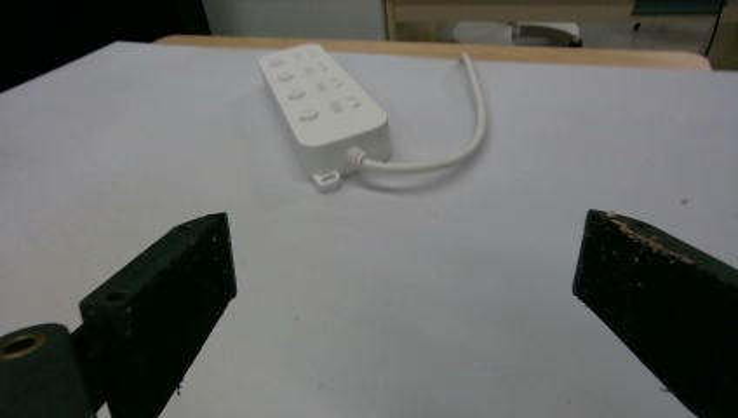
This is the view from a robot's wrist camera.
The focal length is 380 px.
By my estimate, point (644,164) is 0.250 m from the camera.
The camera sees point (664,255) at a depth of 0.071 m.
Point (141,145) is at a depth of 0.365 m.
Between point (70,258) and point (399,378), the one more in the foreground is point (399,378).
Point (613,75) is at a depth of 0.343 m.
In camera coordinates, point (408,70) has a depth of 0.398 m.
Measured in 3D, the distance from point (141,145) to point (644,164) is 0.421 m.
